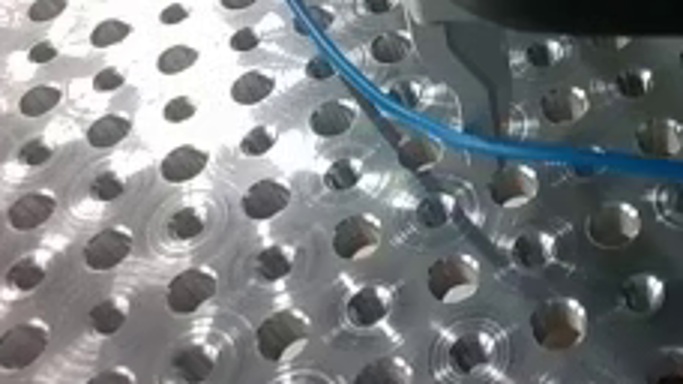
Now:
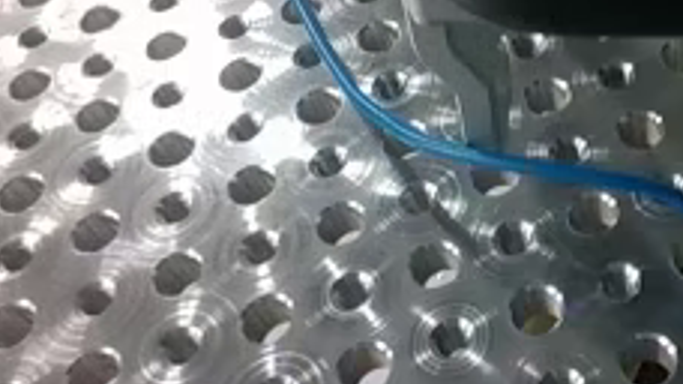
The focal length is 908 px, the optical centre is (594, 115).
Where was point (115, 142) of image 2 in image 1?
[127, 157]
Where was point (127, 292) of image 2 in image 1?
[140, 310]
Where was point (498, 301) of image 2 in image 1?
[519, 316]
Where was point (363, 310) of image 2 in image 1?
[381, 325]
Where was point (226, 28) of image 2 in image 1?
[237, 40]
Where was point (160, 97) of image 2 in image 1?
[172, 111]
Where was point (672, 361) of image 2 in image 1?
out of view
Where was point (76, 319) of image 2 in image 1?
[89, 338]
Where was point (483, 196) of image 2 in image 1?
[501, 208]
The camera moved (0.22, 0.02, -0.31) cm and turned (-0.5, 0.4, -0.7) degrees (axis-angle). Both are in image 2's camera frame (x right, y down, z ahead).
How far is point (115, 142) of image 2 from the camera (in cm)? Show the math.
In image 1: (127, 157)
Lens distortion: small
Without the rotation = (127, 157) rotated by (0.5, -0.4, 0.7) degrees = (119, 143)
Shift in x = 119 - 115 = 4 px, too small to triangulate
Depth ≈ 17.9 cm
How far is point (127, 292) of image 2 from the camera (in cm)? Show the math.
In image 1: (140, 310)
Lens distortion: small
Without the rotation = (140, 310) rotated by (0.5, -0.4, 0.7) degrees = (131, 297)
Shift in y = 297 - 292 = 5 px, too small to triangulate
Depth ≈ 15.8 cm
